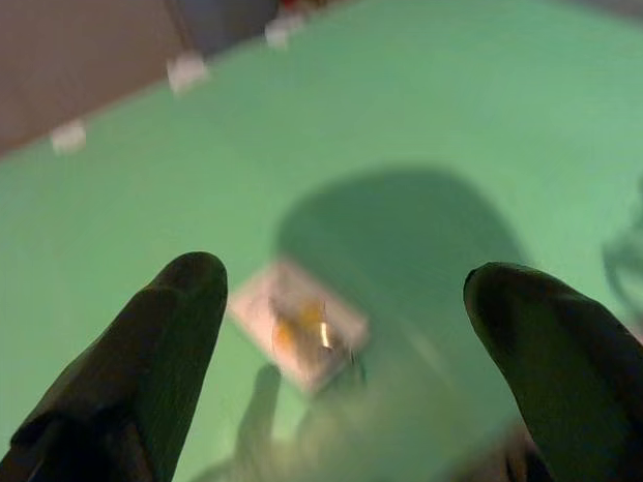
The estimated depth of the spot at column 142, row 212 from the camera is 0.315 m.
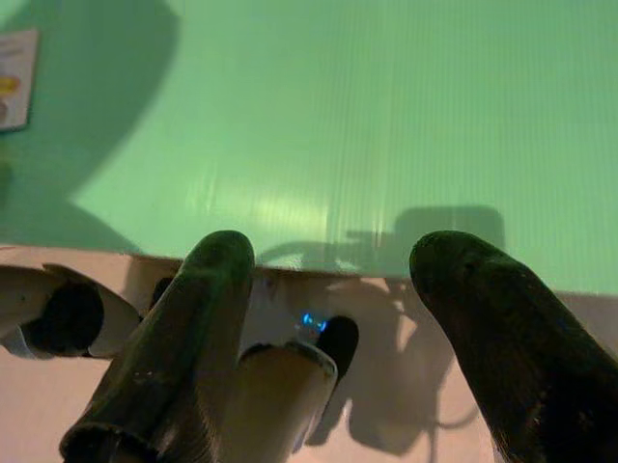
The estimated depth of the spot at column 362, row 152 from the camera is 0.198 m.
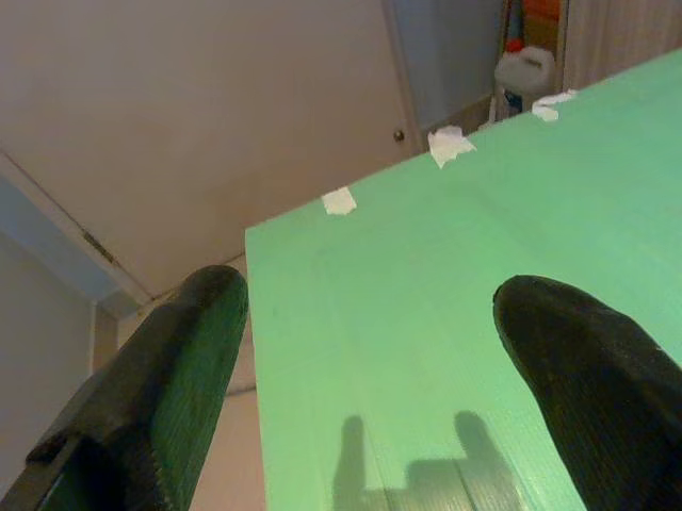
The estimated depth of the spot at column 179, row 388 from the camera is 0.066 m.
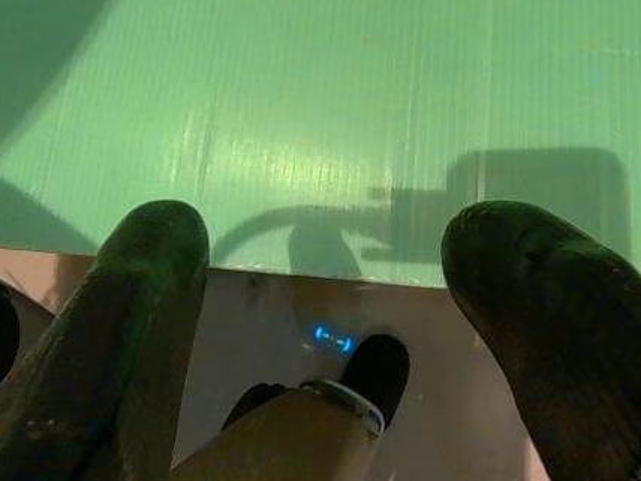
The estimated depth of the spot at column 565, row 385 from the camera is 0.074 m.
